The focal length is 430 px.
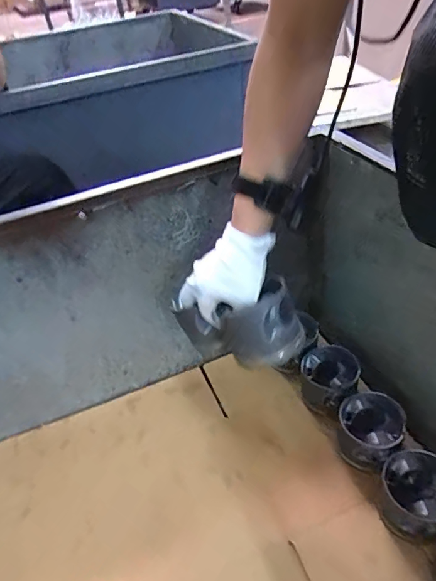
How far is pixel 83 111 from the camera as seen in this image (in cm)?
104.8

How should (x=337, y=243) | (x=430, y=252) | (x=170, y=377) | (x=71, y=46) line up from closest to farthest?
(x=430, y=252) → (x=337, y=243) → (x=170, y=377) → (x=71, y=46)

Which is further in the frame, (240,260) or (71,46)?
(71,46)

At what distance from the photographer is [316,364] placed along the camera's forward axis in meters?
0.69

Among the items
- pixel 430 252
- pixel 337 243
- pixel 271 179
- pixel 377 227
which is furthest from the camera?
pixel 337 243

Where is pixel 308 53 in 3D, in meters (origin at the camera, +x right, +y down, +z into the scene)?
(0.086, -0.224, 0.408)

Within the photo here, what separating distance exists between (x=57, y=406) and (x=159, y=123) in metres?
0.78

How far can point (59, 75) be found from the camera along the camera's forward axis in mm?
1493

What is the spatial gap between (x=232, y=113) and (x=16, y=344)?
35.16 inches

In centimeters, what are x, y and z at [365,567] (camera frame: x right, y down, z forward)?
(18.6, 34.8, 54.4)

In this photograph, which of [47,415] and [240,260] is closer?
[240,260]

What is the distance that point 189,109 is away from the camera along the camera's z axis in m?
1.18

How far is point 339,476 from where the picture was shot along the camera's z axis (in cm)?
62.7

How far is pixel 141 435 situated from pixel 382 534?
1.251 ft

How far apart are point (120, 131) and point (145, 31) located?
71.8cm

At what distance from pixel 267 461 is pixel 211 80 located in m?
0.98

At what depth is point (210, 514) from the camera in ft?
2.01

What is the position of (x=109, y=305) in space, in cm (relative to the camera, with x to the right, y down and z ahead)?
(-16.6, 2.4, 66.4)

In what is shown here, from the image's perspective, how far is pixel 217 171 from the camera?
597 mm

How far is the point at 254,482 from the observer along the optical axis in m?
0.64

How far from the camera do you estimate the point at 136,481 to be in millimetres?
661

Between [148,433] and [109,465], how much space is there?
0.08 meters

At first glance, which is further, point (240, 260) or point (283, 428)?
point (283, 428)
